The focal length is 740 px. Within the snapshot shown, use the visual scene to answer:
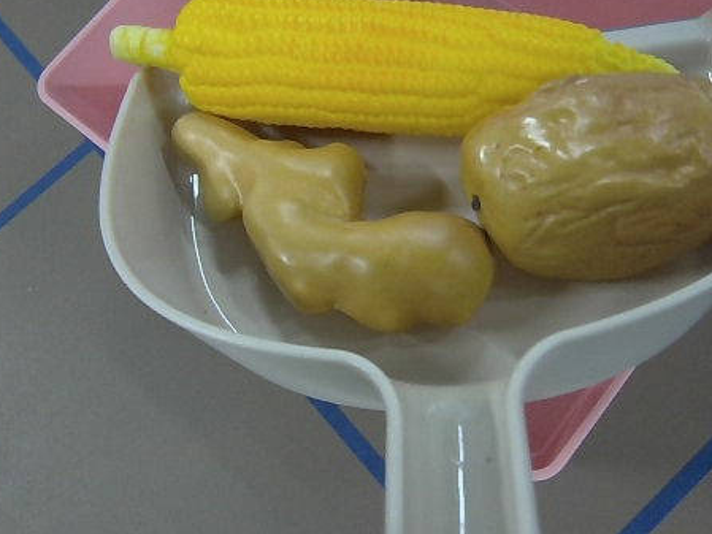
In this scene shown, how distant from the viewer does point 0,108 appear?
51.5cm

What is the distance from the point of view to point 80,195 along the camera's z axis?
1.591ft

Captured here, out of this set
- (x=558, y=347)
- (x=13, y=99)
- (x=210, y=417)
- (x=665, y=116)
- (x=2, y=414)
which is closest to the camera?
(x=558, y=347)

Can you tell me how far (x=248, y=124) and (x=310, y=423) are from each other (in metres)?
0.22

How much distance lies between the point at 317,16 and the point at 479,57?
0.05 meters

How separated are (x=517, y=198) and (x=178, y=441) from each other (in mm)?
299

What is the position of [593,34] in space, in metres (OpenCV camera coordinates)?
(0.071, -0.070, 0.214)

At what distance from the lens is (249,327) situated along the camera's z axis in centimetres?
22.8

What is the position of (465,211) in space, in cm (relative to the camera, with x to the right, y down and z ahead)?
(3.4, -1.7, 22.7)

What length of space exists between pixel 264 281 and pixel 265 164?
36 millimetres

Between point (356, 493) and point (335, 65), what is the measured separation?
257mm

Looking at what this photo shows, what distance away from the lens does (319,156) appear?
223mm

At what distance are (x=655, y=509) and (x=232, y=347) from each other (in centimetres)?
27.8

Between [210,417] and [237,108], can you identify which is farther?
[210,417]

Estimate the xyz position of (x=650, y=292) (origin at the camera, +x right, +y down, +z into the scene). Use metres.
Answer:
(0.082, 0.007, 0.201)

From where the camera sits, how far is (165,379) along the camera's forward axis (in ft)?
1.45

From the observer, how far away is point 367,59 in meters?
0.22

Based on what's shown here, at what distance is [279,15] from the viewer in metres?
0.22

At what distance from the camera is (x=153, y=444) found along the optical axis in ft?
1.42

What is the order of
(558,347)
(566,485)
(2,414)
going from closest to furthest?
1. (558,347)
2. (566,485)
3. (2,414)

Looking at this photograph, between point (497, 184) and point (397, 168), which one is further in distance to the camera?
point (397, 168)

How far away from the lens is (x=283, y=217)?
213 millimetres

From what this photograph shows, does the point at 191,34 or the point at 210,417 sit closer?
the point at 191,34
